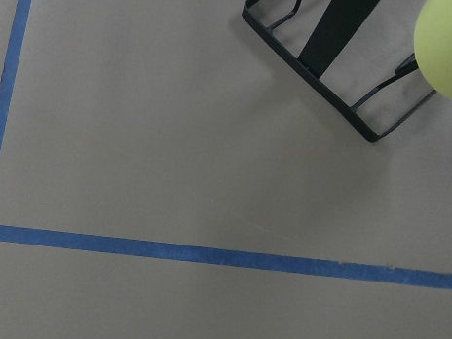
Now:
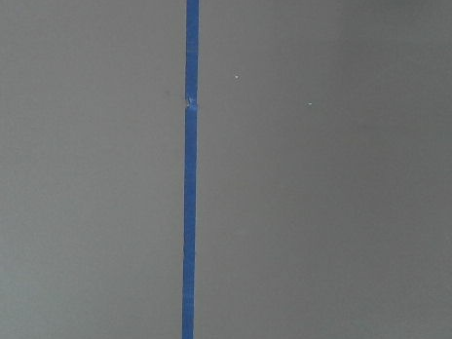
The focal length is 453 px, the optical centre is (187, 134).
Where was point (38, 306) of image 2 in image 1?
out of view
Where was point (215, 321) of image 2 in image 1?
out of view
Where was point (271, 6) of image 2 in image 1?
[60, 333]
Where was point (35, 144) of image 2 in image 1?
out of view
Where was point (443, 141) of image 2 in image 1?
out of view
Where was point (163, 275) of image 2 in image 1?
out of view
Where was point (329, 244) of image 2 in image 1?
out of view
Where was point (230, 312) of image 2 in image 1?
out of view
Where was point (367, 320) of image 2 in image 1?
out of view
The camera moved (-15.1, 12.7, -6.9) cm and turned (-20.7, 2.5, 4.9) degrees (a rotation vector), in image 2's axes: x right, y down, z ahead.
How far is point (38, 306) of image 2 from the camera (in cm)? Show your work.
Match in image 1: out of view, so can't triangulate
Depth by eye: about 38.6 cm
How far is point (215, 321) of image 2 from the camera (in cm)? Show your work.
Match in image 1: out of view, so can't triangulate
Depth by eye: about 39.5 cm
